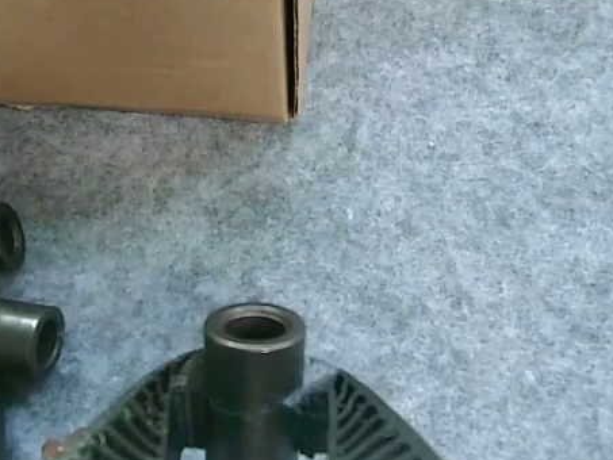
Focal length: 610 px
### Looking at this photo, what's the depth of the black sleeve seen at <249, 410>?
about 107 mm

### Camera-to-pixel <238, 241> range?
about 168 mm

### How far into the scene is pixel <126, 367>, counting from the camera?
about 154 mm

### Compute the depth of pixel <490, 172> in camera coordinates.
about 175 mm

